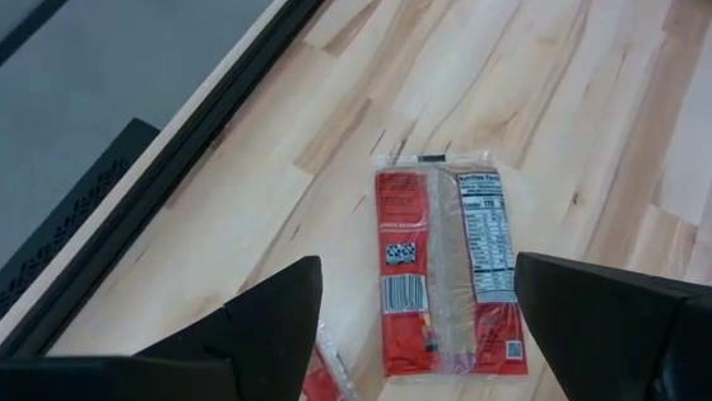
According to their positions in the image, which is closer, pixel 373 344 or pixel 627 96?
pixel 373 344

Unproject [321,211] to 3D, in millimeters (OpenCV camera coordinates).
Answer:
(-29, 10, 362)

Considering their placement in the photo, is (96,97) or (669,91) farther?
(96,97)

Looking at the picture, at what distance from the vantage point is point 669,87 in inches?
15.72

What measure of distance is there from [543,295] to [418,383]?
24.9 centimetres

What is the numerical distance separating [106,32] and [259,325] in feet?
5.80

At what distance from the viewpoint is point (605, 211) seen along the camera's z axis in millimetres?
350

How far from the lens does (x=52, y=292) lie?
34.5 centimetres

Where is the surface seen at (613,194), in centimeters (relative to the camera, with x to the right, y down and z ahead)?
(23.2, -0.6, 35.7)

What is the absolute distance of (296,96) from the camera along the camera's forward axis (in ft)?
1.35

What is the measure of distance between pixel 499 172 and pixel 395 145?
9.9 centimetres

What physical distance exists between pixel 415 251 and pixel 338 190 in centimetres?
8.7

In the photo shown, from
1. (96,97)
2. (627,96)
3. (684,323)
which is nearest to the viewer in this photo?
(684,323)

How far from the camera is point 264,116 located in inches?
15.87

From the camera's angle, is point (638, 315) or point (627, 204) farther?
point (627, 204)

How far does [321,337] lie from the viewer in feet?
1.05

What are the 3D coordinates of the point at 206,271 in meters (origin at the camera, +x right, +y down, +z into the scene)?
(-0.122, 0.059, 0.345)

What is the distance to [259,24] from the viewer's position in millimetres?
437

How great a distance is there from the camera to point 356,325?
32.3cm

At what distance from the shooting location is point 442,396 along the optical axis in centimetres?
30.0

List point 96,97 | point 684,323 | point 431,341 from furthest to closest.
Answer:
1. point 96,97
2. point 431,341
3. point 684,323

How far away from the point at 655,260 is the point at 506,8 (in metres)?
0.30

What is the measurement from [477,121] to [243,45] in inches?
9.73
